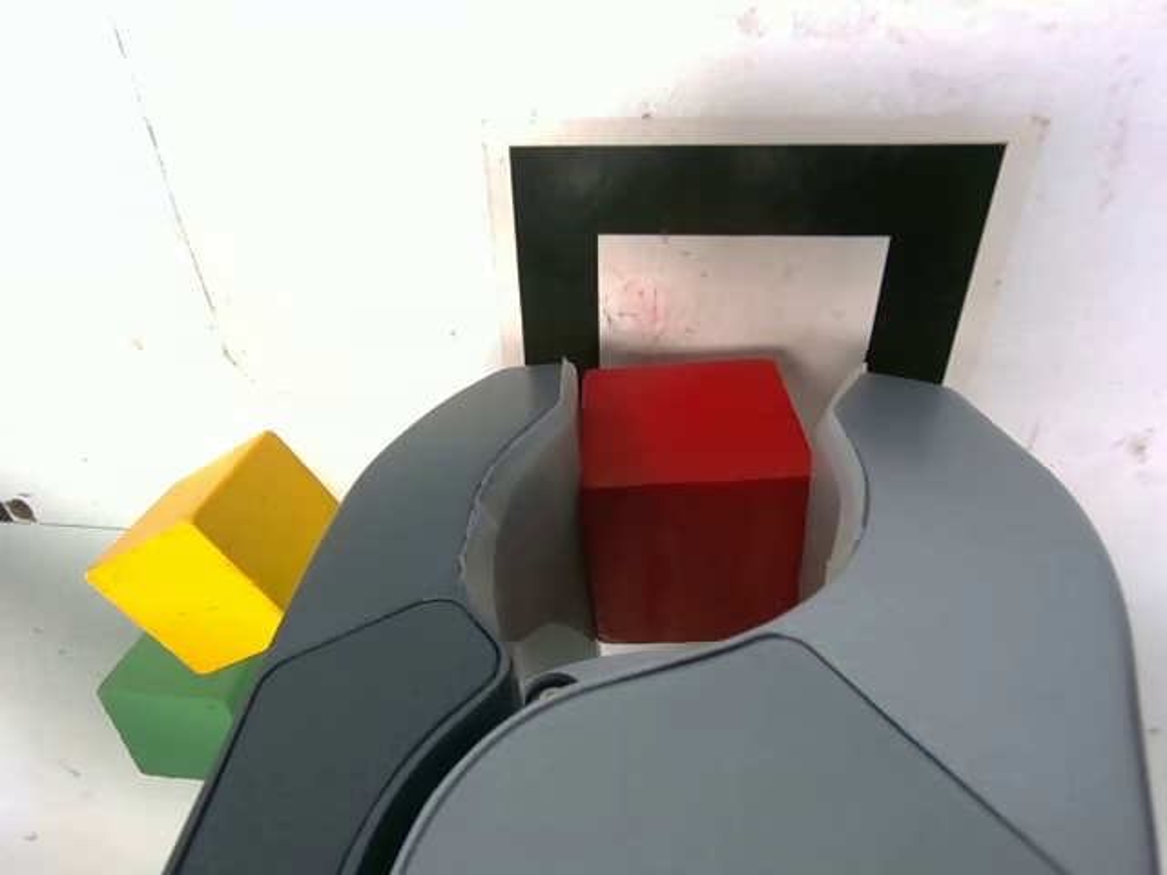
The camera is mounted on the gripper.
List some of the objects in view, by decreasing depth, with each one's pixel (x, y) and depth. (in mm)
green cube: [170, 719]; 200 mm
yellow cube: [212, 569]; 166 mm

